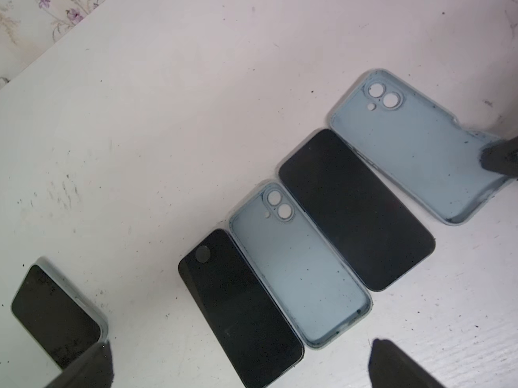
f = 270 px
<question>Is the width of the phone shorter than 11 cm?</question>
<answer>Yes</answer>
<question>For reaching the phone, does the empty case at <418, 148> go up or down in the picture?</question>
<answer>Down</answer>
